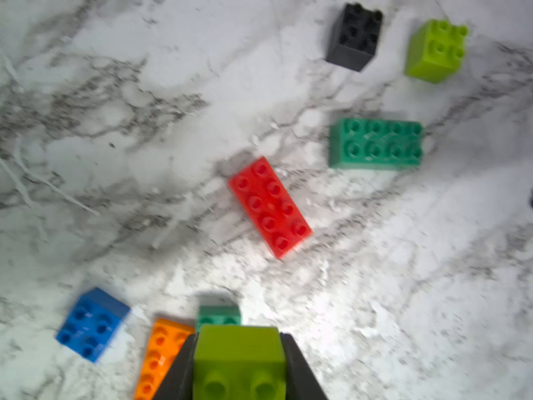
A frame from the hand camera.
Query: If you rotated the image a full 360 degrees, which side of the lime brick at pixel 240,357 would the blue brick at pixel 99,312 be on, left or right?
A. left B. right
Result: A
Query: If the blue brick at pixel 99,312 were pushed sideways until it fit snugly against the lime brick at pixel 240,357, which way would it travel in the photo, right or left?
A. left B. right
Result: B
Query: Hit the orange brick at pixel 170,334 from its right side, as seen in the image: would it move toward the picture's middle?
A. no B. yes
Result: A
